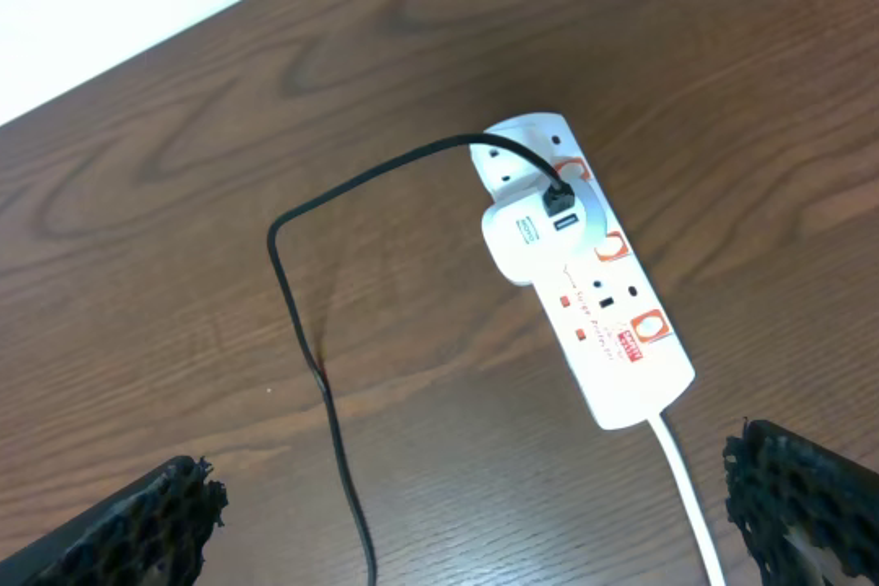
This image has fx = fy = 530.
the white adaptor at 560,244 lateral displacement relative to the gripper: Right: 2.4 in
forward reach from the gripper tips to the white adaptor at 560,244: 8.4 in
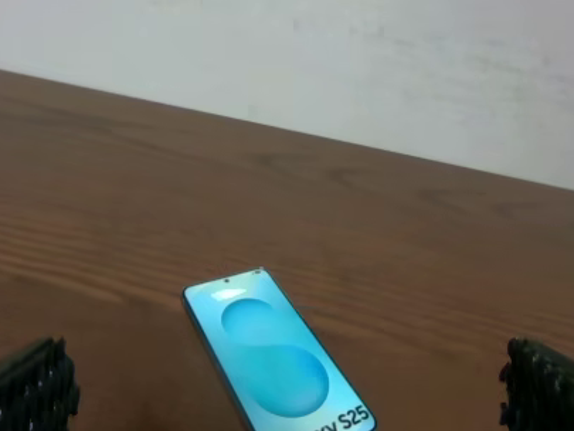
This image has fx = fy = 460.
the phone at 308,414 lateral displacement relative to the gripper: Right: 0.3 in
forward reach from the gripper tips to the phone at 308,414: 4.3 in
